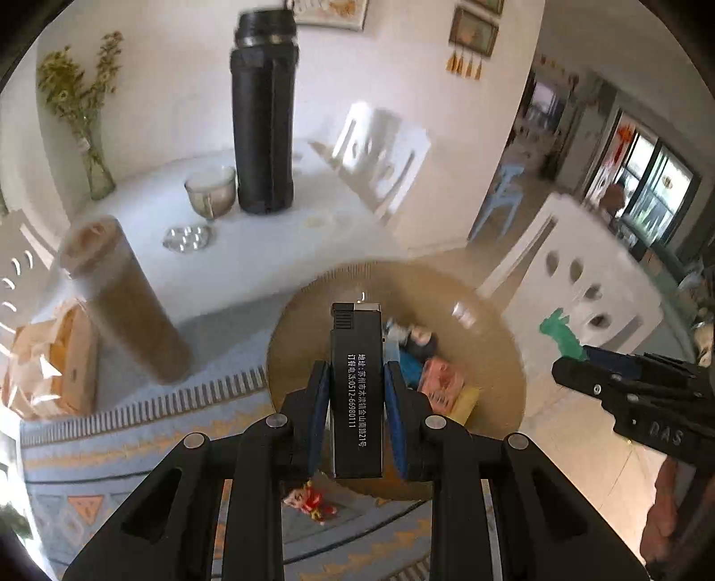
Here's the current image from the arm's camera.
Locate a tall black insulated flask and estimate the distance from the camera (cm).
(x=263, y=120), 34.1 centimetres
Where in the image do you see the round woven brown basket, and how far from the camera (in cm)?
(x=495, y=357), 28.5 centimetres
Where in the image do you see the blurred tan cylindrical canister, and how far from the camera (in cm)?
(x=125, y=299), 16.6 centimetres
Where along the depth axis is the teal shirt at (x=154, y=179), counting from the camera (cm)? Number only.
teal shirt not visible
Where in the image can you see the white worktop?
(x=268, y=250)
